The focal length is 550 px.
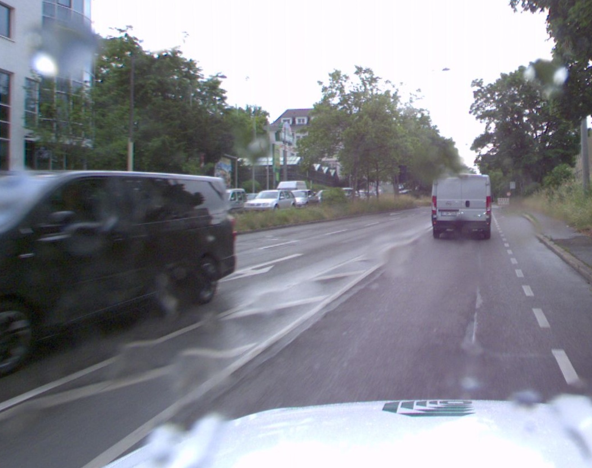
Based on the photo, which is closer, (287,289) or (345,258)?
(287,289)

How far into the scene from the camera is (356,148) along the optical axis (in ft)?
134

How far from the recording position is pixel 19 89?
32168 mm

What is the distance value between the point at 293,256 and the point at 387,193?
4817 centimetres

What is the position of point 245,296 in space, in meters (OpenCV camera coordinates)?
(-0.64, 0.88, 8.46)

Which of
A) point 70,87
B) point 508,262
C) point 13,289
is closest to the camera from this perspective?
point 13,289

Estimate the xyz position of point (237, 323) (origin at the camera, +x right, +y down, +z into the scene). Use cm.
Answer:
(-60, 100, 671)

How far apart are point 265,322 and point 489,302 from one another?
9.70ft

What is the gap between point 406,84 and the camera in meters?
59.1

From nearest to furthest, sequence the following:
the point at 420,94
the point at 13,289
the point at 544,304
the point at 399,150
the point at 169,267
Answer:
the point at 13,289 < the point at 544,304 < the point at 169,267 < the point at 399,150 < the point at 420,94

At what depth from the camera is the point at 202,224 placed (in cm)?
842

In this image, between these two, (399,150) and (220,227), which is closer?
(220,227)

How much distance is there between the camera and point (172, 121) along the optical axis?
40.6 metres

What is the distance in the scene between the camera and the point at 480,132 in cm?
6019

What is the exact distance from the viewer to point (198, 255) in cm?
816

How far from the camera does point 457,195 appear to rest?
56.5ft

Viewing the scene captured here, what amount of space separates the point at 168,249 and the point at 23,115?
27490 mm

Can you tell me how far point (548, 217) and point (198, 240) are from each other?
80.1ft

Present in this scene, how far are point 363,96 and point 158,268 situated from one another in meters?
35.8

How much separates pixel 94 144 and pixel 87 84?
5700 mm

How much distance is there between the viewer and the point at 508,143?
54.0 metres

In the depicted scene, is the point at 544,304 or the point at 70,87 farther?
the point at 70,87

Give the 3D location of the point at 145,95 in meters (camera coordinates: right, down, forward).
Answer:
(-10.48, -10.14, 42.99)
